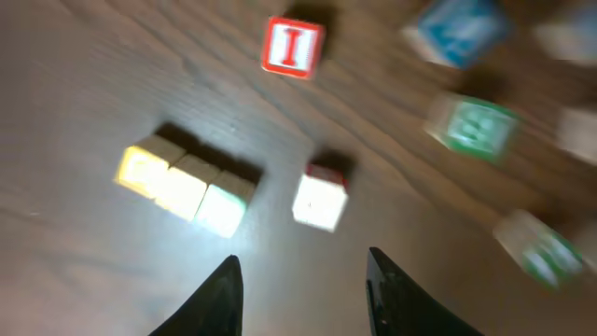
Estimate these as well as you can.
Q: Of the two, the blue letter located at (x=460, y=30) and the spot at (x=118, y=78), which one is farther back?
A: the spot at (x=118, y=78)
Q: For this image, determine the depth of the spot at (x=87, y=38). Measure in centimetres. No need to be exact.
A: ~21cm
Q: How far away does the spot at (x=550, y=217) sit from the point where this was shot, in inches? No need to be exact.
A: ~9in
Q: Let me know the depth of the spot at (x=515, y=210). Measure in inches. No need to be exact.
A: ~9in
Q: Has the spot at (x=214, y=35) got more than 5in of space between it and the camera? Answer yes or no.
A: yes
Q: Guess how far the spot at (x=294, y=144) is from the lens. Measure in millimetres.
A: ~223mm
